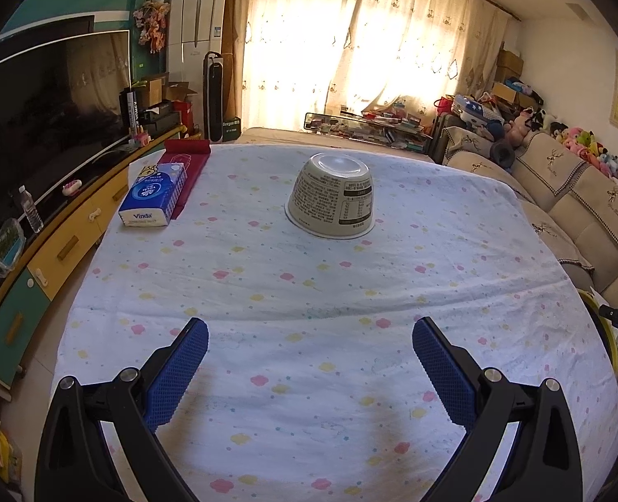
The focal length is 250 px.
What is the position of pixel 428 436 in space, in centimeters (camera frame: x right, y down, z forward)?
(7.0, 10.8, 10.6)

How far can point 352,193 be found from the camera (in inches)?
8.23

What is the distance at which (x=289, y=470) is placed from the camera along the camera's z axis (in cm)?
9.1

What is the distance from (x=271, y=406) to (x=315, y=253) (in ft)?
0.407

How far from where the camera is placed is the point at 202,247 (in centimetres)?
19.8

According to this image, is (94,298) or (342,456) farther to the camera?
(94,298)

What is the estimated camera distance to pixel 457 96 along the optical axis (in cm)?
179.5

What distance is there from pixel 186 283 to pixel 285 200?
0.136 meters

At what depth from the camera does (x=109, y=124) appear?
1157mm

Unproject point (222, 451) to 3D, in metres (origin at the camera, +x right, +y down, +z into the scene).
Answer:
(-0.044, 0.102, 0.094)

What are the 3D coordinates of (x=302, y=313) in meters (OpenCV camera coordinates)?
(-0.005, 0.041, 0.164)

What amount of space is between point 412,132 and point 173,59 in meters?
2.363

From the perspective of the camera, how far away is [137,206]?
0.640ft

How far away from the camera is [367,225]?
23.8 centimetres

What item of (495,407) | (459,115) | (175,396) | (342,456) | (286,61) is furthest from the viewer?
(286,61)

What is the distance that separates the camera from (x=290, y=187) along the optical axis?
10.99 inches

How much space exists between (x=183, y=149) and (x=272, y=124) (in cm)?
254.4

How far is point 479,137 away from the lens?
1.642 metres

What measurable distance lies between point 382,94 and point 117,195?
8.398 feet

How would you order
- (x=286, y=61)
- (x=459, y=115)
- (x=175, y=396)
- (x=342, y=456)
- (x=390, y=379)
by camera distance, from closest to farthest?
(x=175, y=396) → (x=342, y=456) → (x=390, y=379) → (x=459, y=115) → (x=286, y=61)

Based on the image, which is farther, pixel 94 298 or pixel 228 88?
pixel 228 88

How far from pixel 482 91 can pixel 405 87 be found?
0.916m

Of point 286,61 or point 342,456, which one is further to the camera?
point 286,61
